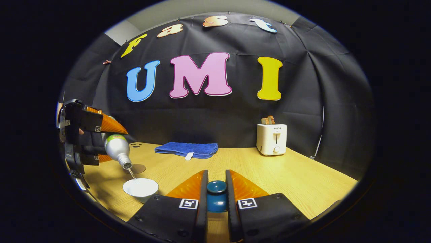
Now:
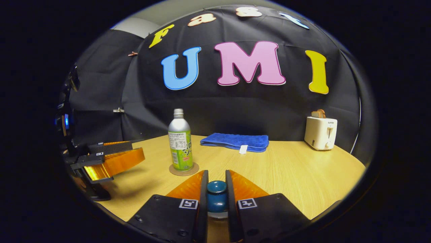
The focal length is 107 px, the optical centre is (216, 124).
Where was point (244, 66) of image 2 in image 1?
[194, 79]
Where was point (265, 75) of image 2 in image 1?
[212, 87]
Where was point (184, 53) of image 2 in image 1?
[145, 66]
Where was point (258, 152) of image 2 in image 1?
[203, 158]
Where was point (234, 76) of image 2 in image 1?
[184, 89]
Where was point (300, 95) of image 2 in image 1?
[248, 103]
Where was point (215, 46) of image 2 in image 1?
[171, 60]
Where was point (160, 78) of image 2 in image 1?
[124, 90]
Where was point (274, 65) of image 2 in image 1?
[222, 76]
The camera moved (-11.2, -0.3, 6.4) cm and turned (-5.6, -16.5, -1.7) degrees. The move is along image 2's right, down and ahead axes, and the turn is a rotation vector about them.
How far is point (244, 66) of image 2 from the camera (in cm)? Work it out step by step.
In image 1: (194, 79)
Lens distortion: too large to triangulate
Estimated depth ≈ 49.6 cm
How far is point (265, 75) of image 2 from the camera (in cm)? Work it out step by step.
In image 1: (212, 87)
Lens distortion: too large to triangulate
Estimated depth ≈ 47.9 cm
